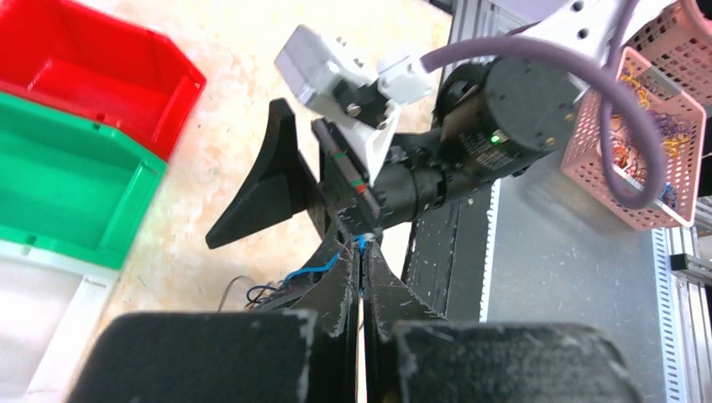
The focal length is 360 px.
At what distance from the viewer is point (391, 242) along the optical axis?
1.611 ft

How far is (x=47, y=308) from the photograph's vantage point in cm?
34.3

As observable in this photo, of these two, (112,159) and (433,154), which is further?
(112,159)

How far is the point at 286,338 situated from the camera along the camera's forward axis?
33 millimetres

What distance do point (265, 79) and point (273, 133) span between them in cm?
30.5

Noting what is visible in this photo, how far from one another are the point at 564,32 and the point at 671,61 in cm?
66.4

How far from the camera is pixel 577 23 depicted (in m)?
0.247

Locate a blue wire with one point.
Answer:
[311,269]

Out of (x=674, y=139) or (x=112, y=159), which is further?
(x=674, y=139)

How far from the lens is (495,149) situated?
19.3 centimetres

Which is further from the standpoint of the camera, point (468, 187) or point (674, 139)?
point (674, 139)

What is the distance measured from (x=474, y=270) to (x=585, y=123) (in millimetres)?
362

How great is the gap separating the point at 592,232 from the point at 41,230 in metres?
0.765

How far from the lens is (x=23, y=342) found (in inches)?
12.97

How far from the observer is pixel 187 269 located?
397 millimetres

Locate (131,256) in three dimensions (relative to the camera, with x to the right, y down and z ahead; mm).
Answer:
(-245, 58, 382)

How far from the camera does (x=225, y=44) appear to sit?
19.54 inches

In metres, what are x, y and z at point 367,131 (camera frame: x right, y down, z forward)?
(0.003, -0.035, 0.180)
